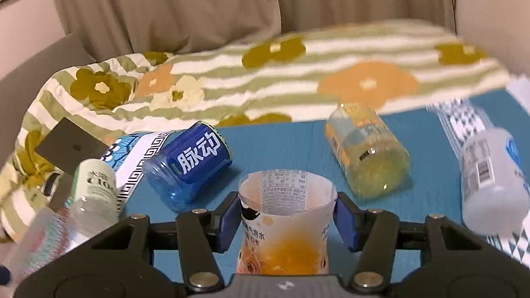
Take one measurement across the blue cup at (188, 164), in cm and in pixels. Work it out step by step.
True size ~ 5.9 cm
Edge pixels: (170, 141), (205, 185)
Size in pixels = sqrt((205 - 170)**2 + (185 - 141)**2) = 56 px
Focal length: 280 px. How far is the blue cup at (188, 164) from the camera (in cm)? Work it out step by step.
Distance from the camera = focal length * true size / size in pixels = 280 * 5.9 / 56 = 29.5 cm
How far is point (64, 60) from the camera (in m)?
1.184
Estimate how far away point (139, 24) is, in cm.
134.1
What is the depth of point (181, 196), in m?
0.259
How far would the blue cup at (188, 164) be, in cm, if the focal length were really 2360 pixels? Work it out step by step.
Distance from the camera = focal length * true size / size in pixels = 2360 * 5.9 / 56 = 248.6 cm
